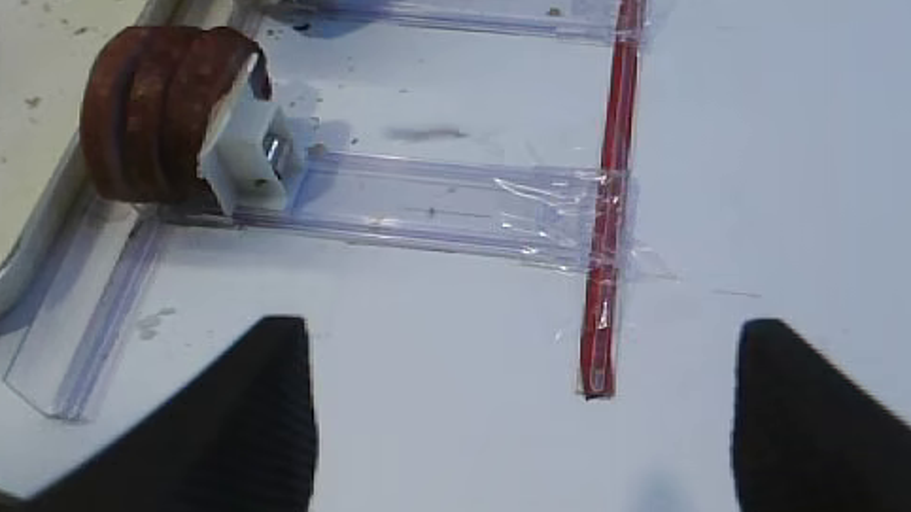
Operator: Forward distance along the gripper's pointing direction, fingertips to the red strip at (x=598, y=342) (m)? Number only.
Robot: 0.161
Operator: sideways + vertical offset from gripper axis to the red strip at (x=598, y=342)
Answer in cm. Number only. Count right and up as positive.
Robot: [2.6, -10.4]
